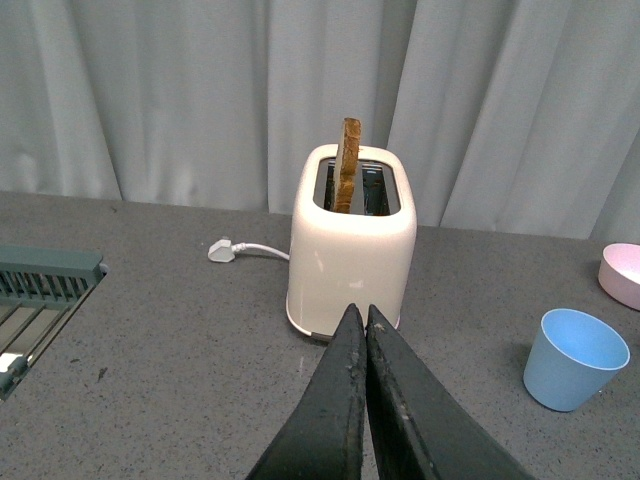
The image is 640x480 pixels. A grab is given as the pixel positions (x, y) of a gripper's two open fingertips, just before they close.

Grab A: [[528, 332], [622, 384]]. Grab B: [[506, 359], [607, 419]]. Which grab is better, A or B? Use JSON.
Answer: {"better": "A", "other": "slips"}

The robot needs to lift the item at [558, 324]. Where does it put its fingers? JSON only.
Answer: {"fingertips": [[527, 332], [622, 386]]}

